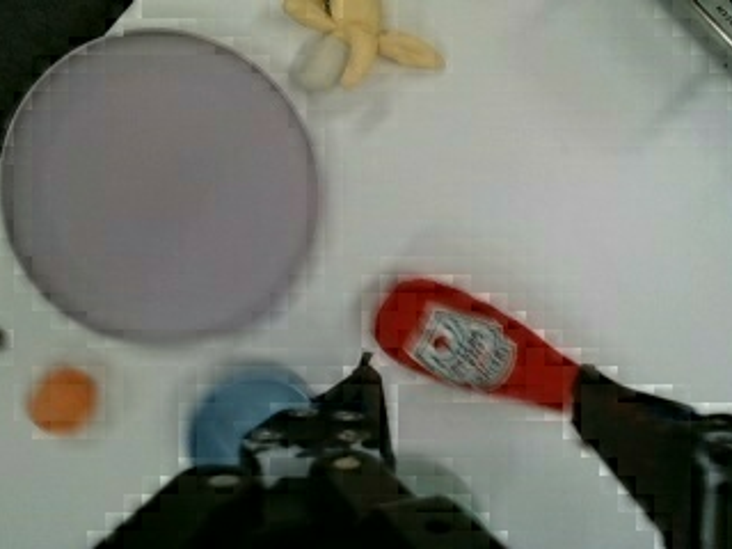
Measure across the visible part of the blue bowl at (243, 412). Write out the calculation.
True size ≈ 10.3 cm
Edge pixels: (187, 455), (288, 369)
Size in pixels = √((288 − 187)² + (455 − 369)²) = 133 px
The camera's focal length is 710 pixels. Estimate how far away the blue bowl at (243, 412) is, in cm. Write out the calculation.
Distance = focal length × true size / size in pixels = 710 × 10.3 / 133 = 55.0 cm
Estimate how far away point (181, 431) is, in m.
0.567
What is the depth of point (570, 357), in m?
0.573
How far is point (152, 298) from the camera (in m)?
0.548
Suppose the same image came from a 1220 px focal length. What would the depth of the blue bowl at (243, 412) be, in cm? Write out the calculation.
Distance = focal length × true size / size in pixels = 1220 × 10.3 / 133 = 94.5 cm
